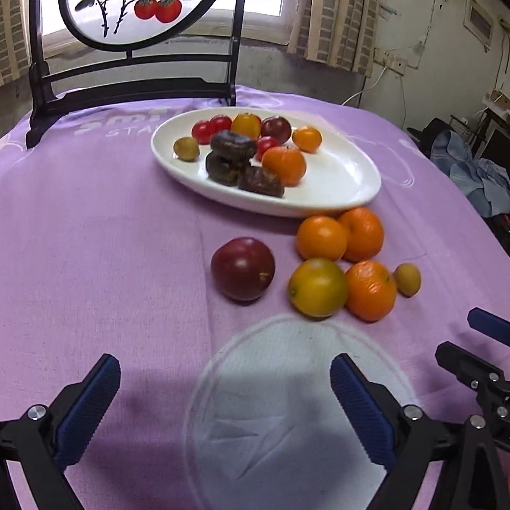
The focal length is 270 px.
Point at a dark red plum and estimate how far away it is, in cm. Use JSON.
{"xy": [242, 268], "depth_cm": 15.2}
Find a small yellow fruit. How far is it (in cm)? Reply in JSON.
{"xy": [407, 280], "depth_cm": 18.0}
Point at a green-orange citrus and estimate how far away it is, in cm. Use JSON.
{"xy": [318, 286], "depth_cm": 15.1}
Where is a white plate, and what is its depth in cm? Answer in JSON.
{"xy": [340, 182], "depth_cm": 26.6}
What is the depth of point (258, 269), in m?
0.154
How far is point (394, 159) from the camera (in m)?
0.339
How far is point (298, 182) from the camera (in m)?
0.253
